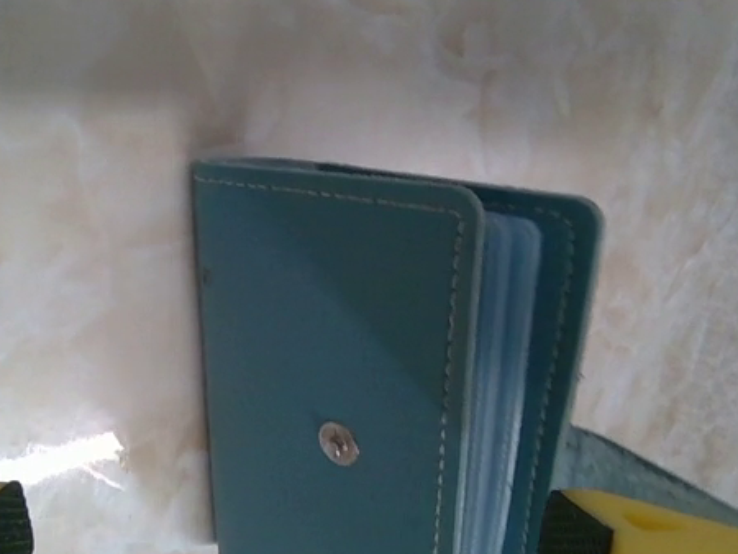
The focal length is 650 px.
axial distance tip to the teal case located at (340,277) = 3.6 centimetres
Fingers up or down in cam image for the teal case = up
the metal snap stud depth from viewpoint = 12.7 centimetres
